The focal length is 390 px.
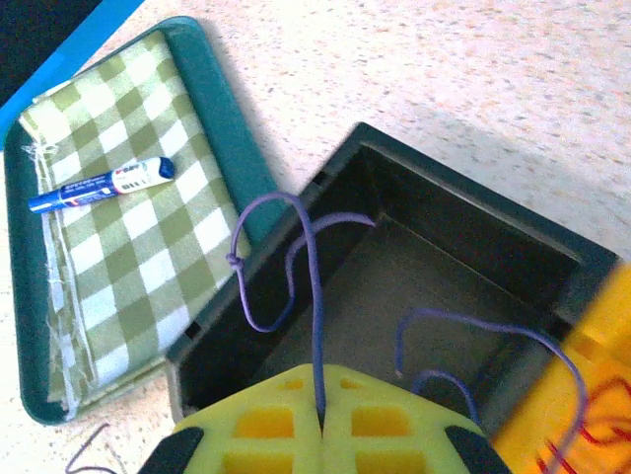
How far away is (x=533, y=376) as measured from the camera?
0.129 m

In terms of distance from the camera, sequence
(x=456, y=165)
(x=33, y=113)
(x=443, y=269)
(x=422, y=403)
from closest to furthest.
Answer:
(x=422, y=403), (x=443, y=269), (x=456, y=165), (x=33, y=113)

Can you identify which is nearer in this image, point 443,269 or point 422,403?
point 422,403

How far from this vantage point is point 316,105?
0.295 m

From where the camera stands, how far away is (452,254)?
0.222 meters

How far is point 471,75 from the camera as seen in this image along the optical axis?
0.267m

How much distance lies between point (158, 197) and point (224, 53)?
0.148 metres

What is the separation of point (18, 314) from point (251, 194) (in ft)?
0.646

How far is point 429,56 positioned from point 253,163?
0.496ft

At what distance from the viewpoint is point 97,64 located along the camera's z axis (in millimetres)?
363

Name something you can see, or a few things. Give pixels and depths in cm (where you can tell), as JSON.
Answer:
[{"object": "black box", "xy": [463, 232], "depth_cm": 18.5}, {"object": "blue wire", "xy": [317, 296]}]

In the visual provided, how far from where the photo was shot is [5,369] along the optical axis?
28.9 centimetres

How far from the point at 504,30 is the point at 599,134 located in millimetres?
104

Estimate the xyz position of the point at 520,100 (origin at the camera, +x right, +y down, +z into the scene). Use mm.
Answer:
(133, -92, 250)

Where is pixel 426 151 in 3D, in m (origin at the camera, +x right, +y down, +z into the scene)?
(0.073, -0.059, 0.256)

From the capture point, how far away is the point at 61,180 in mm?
332

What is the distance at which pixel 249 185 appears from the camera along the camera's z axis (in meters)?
0.279

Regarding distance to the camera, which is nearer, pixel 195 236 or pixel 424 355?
pixel 424 355
